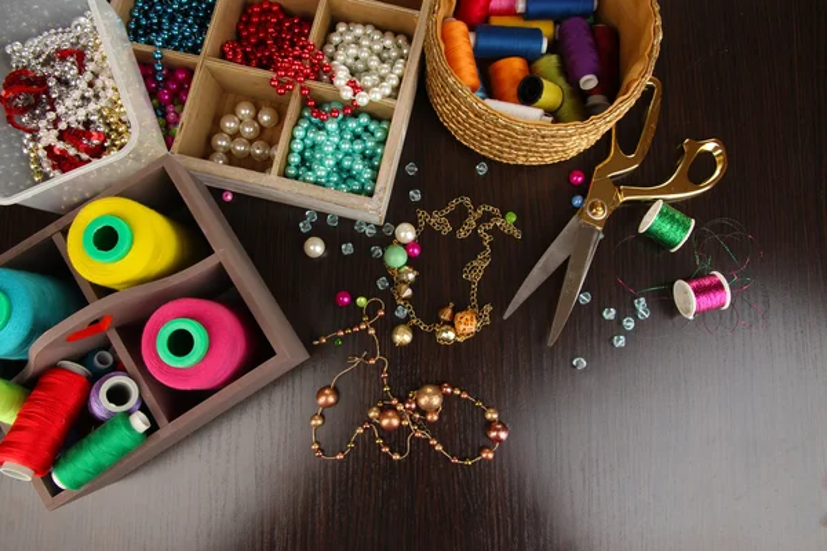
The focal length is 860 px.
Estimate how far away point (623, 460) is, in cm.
74.5
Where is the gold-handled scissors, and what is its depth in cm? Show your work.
Position in the image: (605, 205)
Endpoints: (506, 316), (688, 139)
Span in pixels = √((688 - 506)² + (316 - 139)²) = 254 px
Actual span ≈ 21.6 cm
Depth = focal length · actual span / span in pixels = 860 · 21.6 / 254 = 73.1 cm
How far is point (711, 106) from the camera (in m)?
0.785
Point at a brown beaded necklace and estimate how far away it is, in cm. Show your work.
Position in the image: (397, 408)
Endpoints: (313, 343), (496, 448)
Span in pixels = √((496 - 313)² + (448 - 343)²) = 211 px
Actual span ≈ 18.1 cm
Depth = focal length · actual span / span in pixels = 860 · 18.1 / 211 = 73.8 cm
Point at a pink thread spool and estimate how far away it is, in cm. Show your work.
Position in the image: (195, 345)
Endpoints: (141, 343), (251, 346)
Span in pixels = √((251 - 141)² + (346 - 343)²) = 110 px
Actual span ≈ 8.2 cm
Depth = focal length · actual span / span in pixels = 860 · 8.2 / 110 = 64.1 cm
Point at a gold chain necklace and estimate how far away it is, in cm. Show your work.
Position in the image: (469, 272)
Endpoints: (405, 345), (469, 199)
Span in pixels = √((469 - 405)² + (345 - 199)²) = 159 px
Actual span ≈ 13.9 cm
Depth = focal length · actual span / span in pixels = 860 · 13.9 / 159 = 75.2 cm
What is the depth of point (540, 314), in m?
0.752
